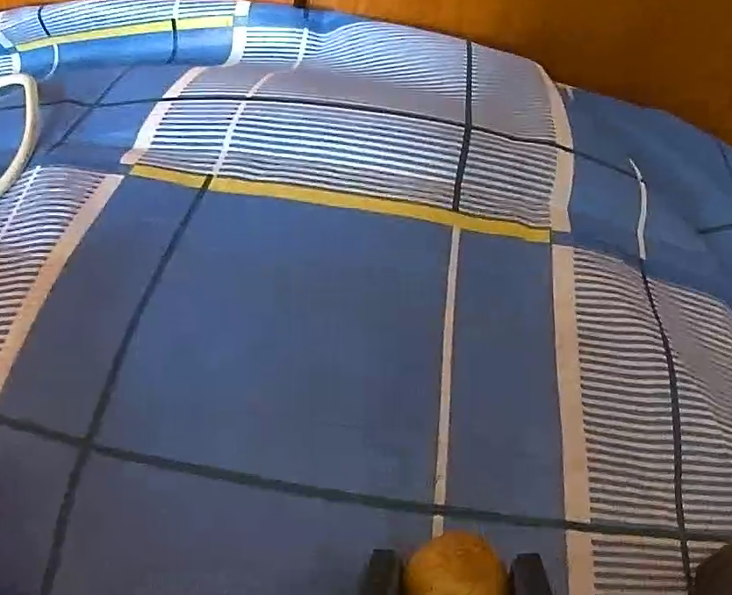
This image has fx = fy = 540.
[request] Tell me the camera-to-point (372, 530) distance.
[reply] 4.8 inches
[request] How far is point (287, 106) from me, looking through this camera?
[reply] 8.6 inches
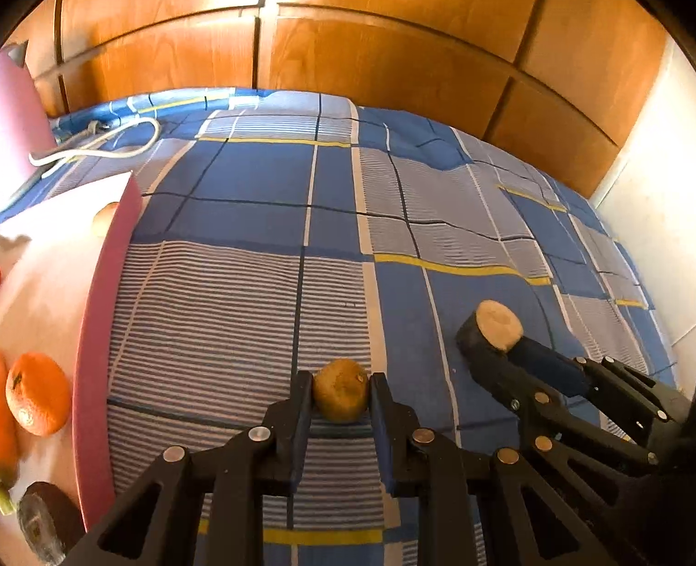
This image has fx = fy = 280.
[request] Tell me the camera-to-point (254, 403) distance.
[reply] 4.3 inches
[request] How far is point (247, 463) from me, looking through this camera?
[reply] 2.3 inches
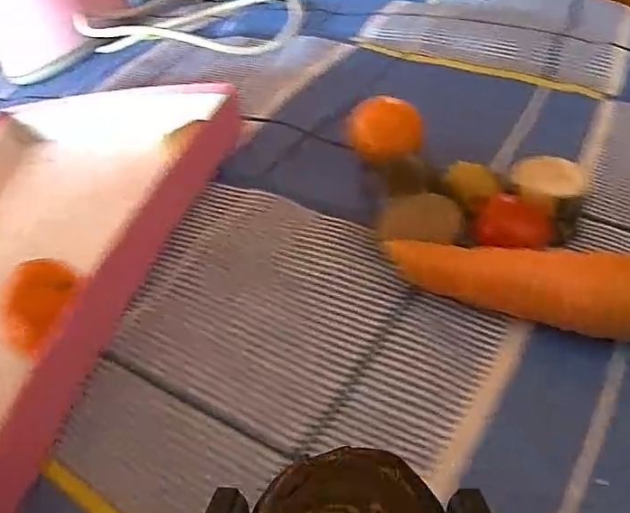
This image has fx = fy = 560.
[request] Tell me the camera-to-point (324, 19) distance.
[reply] 16.0 inches
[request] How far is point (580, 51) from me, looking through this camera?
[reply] 12.1 inches
